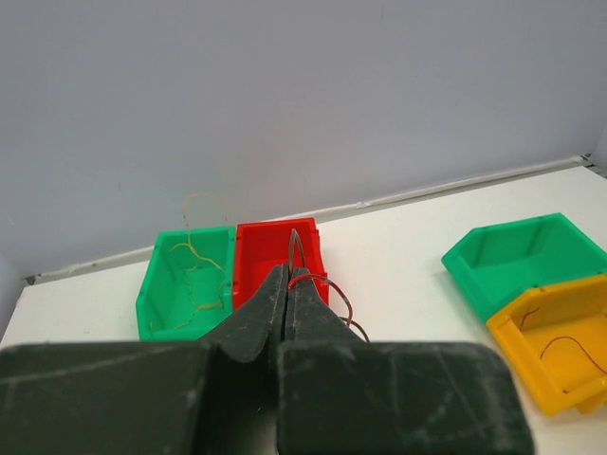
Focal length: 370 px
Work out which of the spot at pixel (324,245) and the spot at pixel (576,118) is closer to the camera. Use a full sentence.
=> Between the spot at pixel (324,245) and the spot at pixel (576,118), the one closer to the camera is the spot at pixel (324,245).
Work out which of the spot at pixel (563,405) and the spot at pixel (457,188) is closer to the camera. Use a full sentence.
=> Between the spot at pixel (563,405) and the spot at pixel (457,188), the one closer to the camera is the spot at pixel (563,405).
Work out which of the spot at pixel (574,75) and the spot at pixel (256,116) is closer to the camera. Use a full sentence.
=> Between the spot at pixel (574,75) and the spot at pixel (256,116), the one closer to the camera is the spot at pixel (256,116).
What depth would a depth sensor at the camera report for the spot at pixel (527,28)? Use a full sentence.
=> Along the camera's viewing axis, the spot at pixel (527,28) is 23.8 in out.
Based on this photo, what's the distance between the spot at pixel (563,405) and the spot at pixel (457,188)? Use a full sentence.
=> The Euclidean distance from the spot at pixel (563,405) to the spot at pixel (457,188) measures 18.8 in.
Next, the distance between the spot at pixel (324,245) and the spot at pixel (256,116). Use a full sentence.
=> Measured in 3D, the distance from the spot at pixel (324,245) to the spot at pixel (256,116) is 9.5 in.
